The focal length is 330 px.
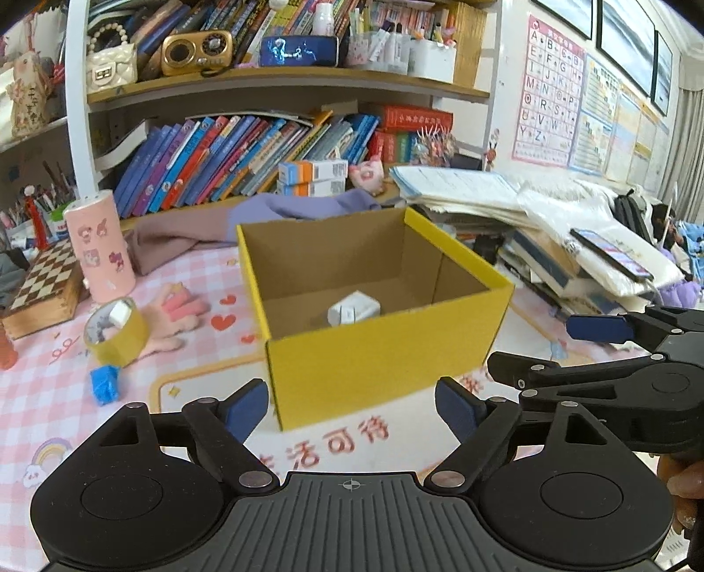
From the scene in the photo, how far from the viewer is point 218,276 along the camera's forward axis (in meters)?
0.485

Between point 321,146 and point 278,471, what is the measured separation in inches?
25.94

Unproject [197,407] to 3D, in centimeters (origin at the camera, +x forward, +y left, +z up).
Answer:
(8.9, 4.8, -3.2)

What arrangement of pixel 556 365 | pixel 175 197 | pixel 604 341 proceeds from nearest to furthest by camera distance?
pixel 556 365 < pixel 604 341 < pixel 175 197

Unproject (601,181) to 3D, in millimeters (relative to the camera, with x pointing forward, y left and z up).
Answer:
(1477, -1513, 751)

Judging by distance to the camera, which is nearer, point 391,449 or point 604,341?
point 604,341

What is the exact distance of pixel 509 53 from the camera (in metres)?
0.872

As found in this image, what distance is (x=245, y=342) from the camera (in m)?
0.375

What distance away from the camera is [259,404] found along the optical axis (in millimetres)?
124

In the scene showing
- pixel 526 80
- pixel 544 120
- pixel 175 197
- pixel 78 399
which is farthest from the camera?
pixel 544 120

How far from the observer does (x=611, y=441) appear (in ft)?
0.198

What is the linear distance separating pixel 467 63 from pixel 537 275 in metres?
0.582

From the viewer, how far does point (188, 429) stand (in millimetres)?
80

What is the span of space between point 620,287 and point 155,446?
484mm

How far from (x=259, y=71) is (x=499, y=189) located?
54.6 cm

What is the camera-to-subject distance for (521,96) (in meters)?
1.006

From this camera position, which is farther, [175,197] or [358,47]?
[175,197]

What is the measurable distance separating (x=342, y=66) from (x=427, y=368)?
0.664 metres

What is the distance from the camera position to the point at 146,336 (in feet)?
1.133

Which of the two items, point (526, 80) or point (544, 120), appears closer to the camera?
point (526, 80)

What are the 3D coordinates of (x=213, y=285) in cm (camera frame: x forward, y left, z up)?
(46.7, 21.2, 2.8)

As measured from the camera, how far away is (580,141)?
1.265 meters

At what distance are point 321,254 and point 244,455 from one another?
379 millimetres
